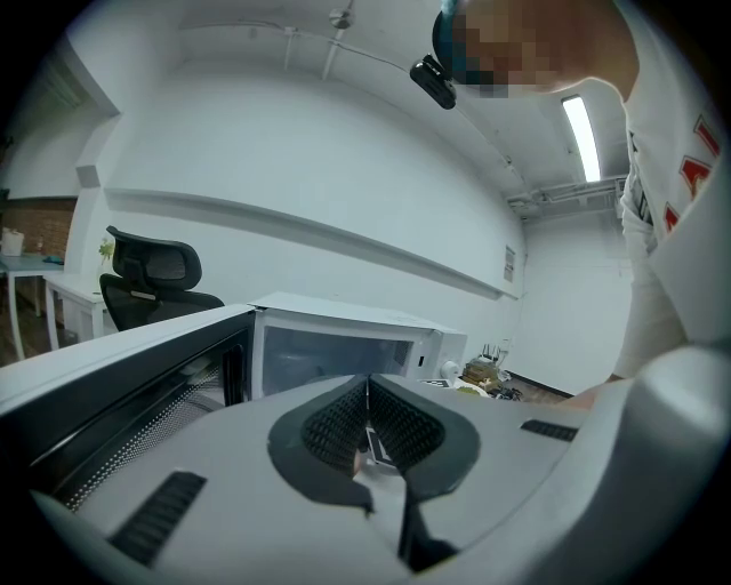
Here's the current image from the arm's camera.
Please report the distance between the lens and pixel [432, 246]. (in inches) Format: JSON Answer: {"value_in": 61.9}
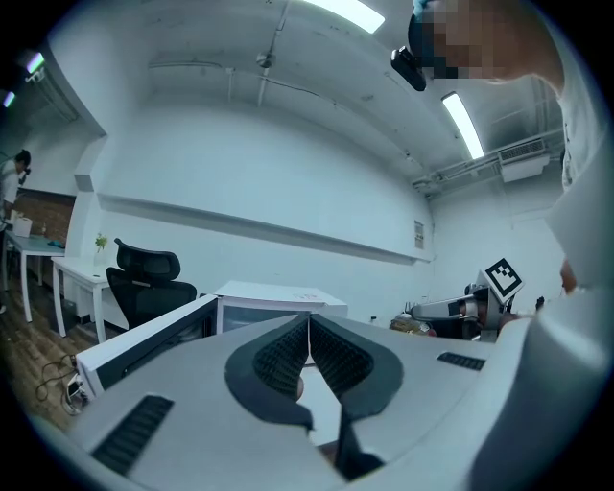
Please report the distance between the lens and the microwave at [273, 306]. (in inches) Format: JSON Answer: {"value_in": 16.4}
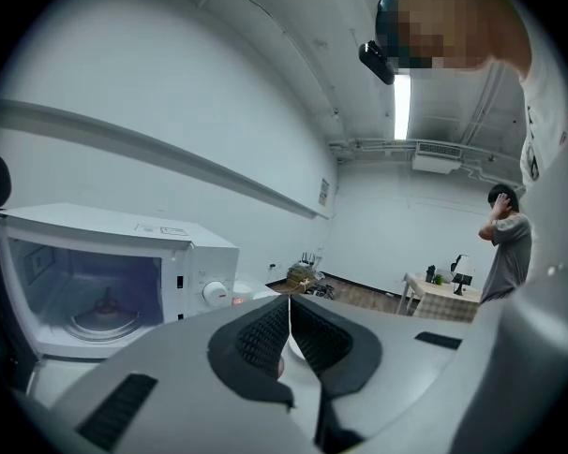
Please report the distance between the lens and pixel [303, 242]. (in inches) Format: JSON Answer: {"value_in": 109.5}
